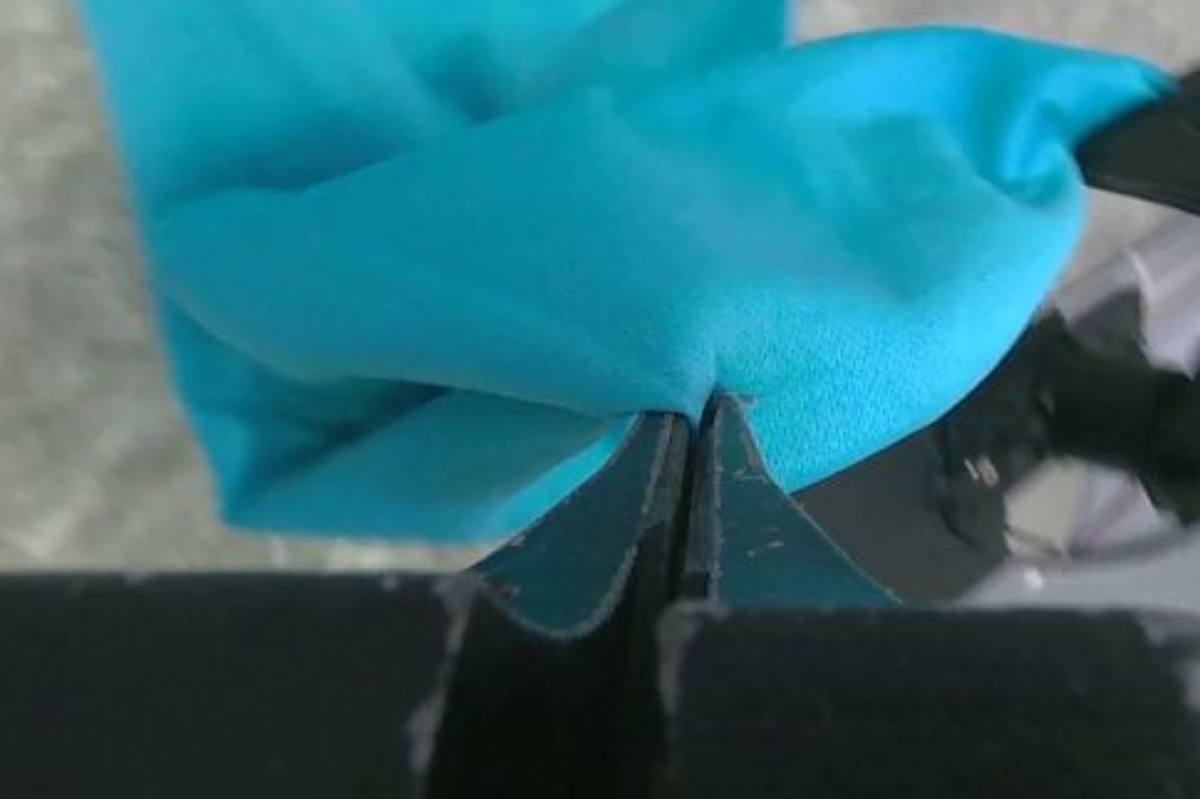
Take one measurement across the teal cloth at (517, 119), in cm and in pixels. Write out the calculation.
Real size: about 24.4 cm
Opposite edges: (115, 119), (1111, 119)
Apparent size = 1111 - 115 = 996 px
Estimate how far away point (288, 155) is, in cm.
23.5
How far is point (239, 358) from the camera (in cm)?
23.4
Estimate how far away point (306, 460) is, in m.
0.235
